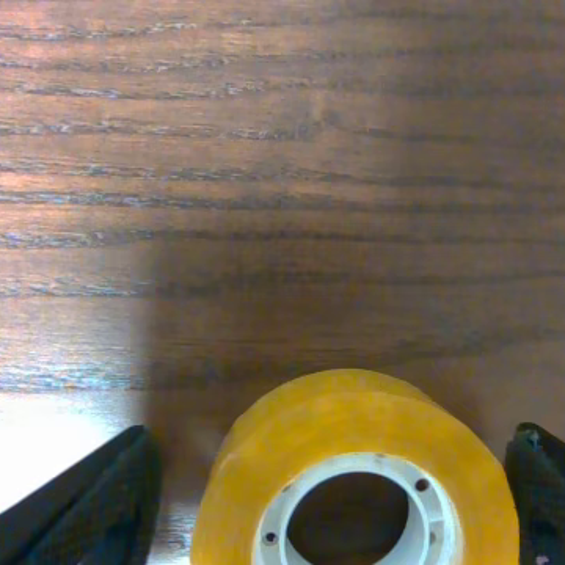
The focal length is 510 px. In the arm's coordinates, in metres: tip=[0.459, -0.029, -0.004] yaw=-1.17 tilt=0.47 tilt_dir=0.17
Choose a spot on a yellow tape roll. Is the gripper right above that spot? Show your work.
Yellow tape roll: at (347, 421)
Going straight down, the gripper lands at: (325, 467)
Offset right in the image: about 0.002 m
Offset up in the image: about 0.012 m
Image right, in the arm's axes = (cos(yaw), sin(yaw)) = (cos(-1.17), sin(-1.17)) = (0.390, -0.921)
Image up, in the arm's axes = (-sin(yaw), cos(yaw)) = (0.921, 0.390)
Move = offset right * image right + offset up * image up = 0.002 * (0.390, -0.921) + 0.012 * (0.921, 0.390) = (0.012, 0.003) m
New position = tip + move = (0.459, -0.029) + (0.012, 0.003) = (0.471, -0.026) m
Distance to move = sqrt(0.012^2 + 0.003^2) = 0.012 m
Lined up (within 0.02 m)? 0.012 < 0.02, so yes
